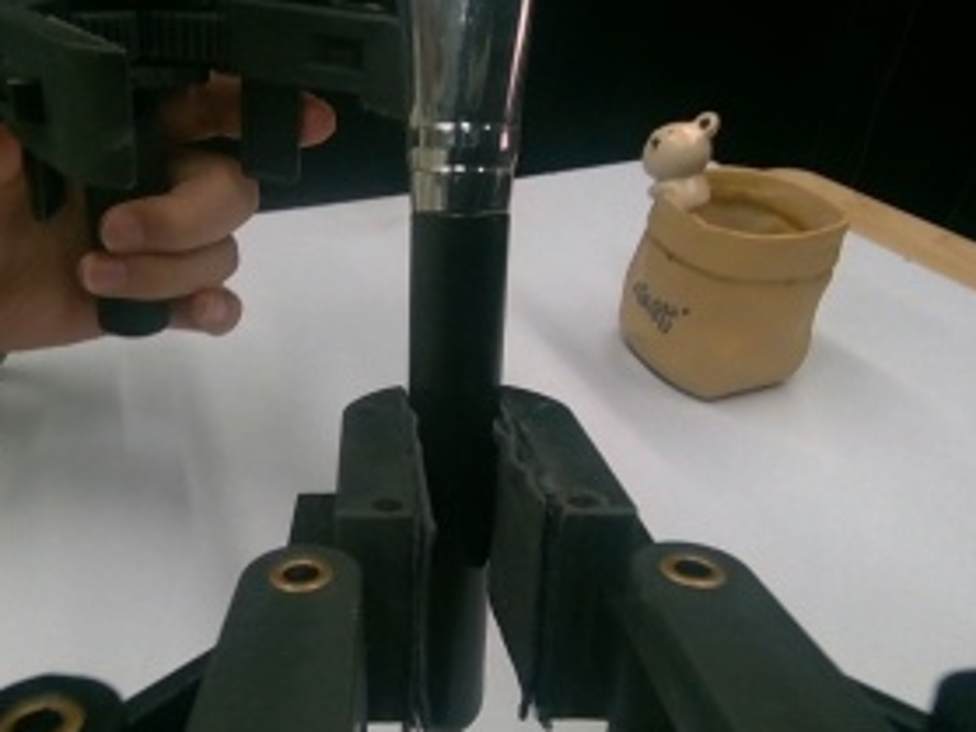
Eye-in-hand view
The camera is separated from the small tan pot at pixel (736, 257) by 0.291 metres.
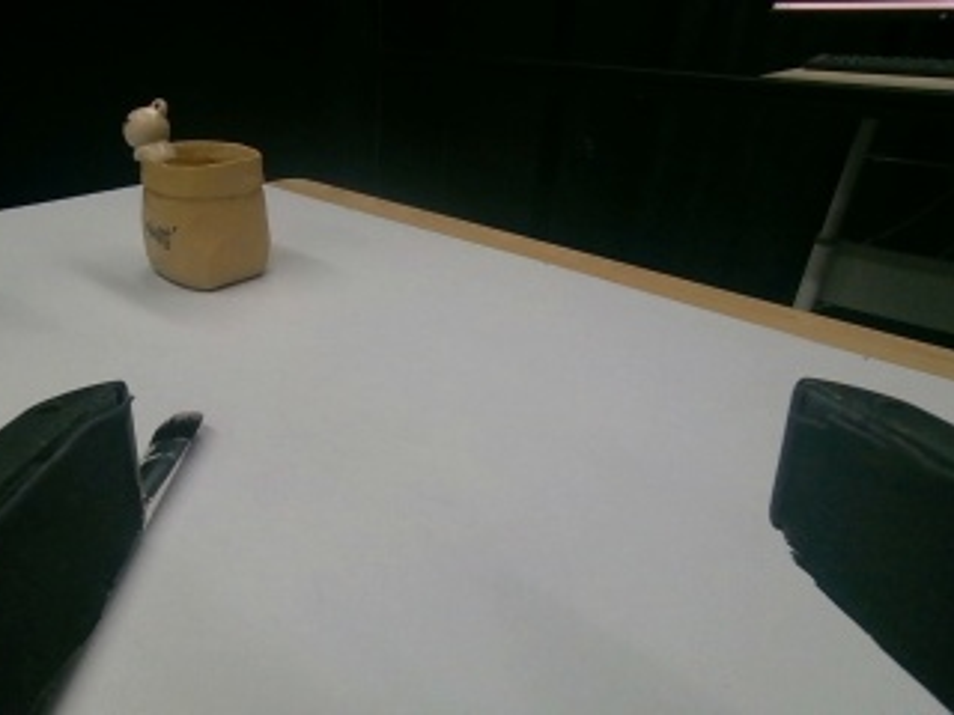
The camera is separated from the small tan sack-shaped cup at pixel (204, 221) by 0.383 metres.
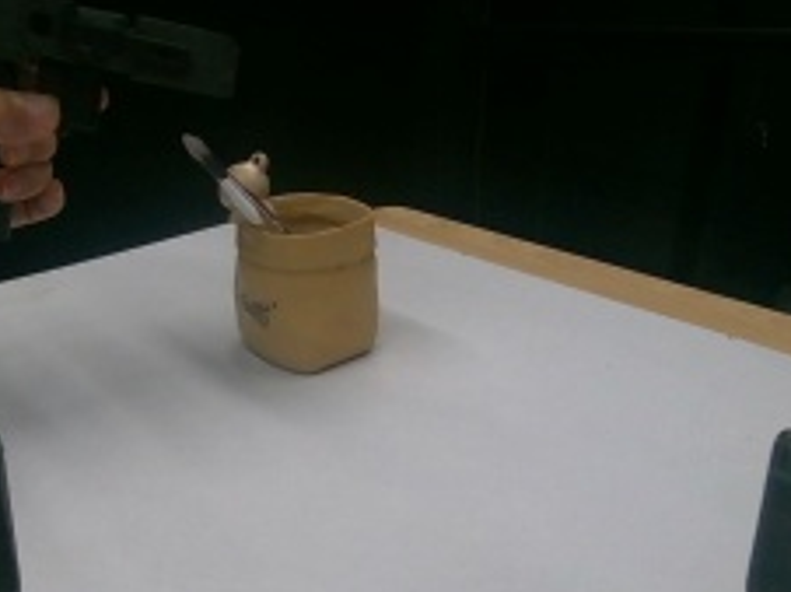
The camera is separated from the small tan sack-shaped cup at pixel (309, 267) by 0.380 metres.
